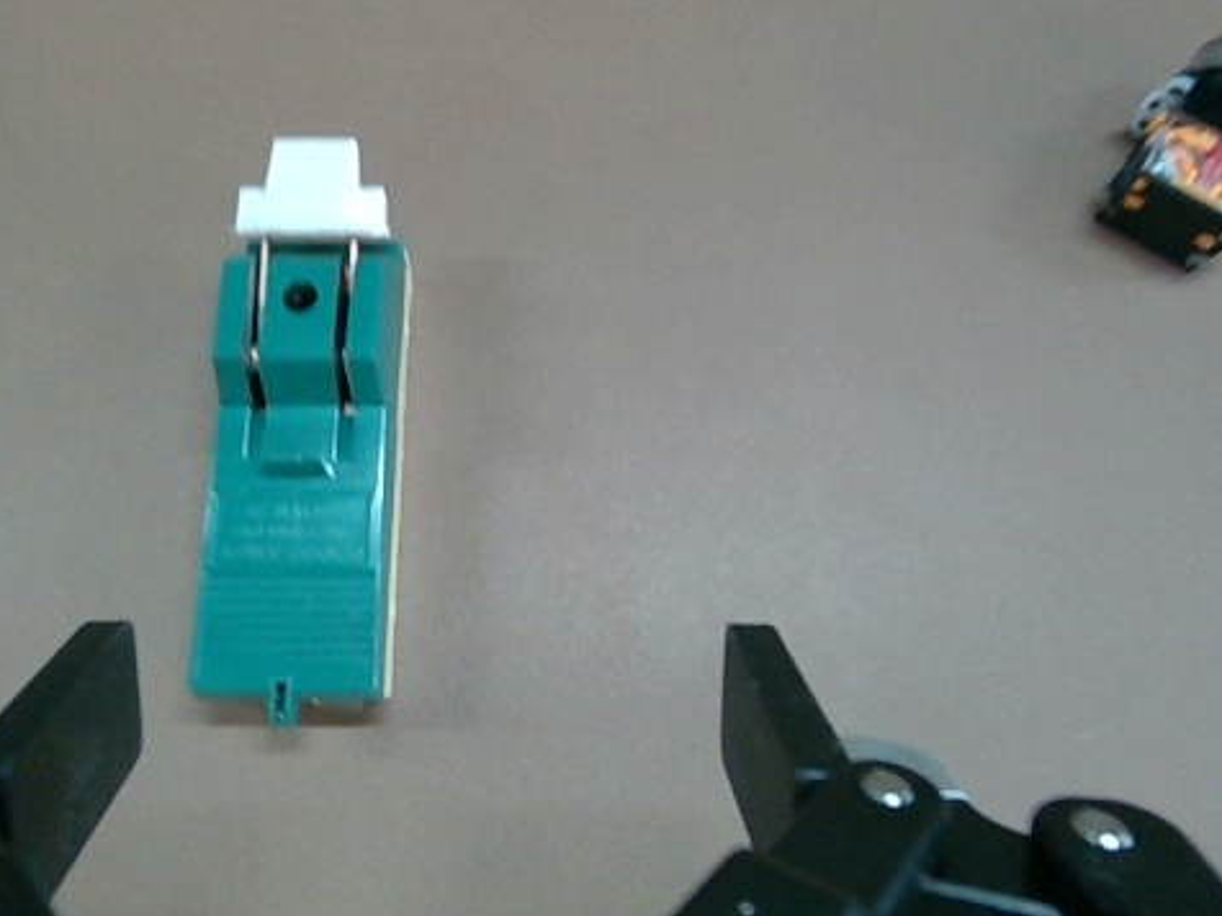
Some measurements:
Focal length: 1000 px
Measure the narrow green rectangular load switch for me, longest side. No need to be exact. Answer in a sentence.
A ruler laid along the narrow green rectangular load switch would read about 0.14 m.
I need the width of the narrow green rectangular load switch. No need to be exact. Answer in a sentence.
The span of the narrow green rectangular load switch from edge to edge is 0.04 m.
